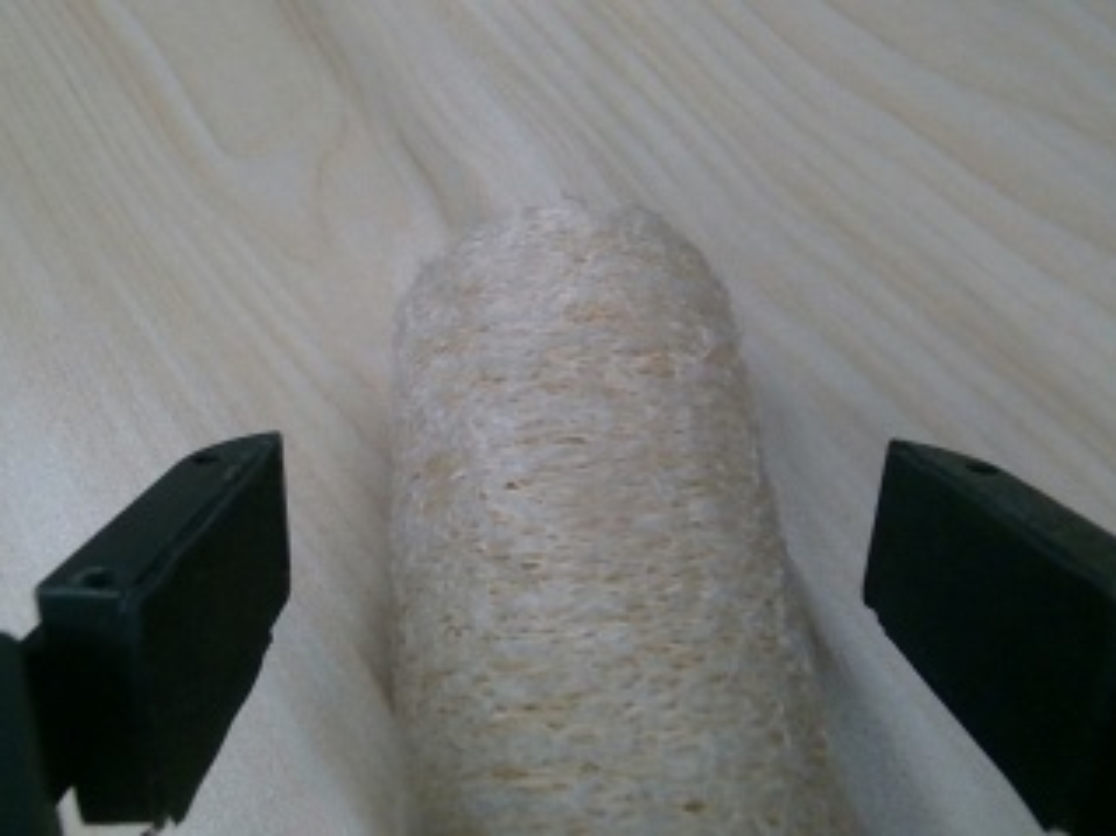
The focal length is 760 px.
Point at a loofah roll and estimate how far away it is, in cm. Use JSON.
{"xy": [610, 704], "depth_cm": 6.8}
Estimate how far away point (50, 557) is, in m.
0.124
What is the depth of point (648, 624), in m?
0.071
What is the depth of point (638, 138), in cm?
15.1
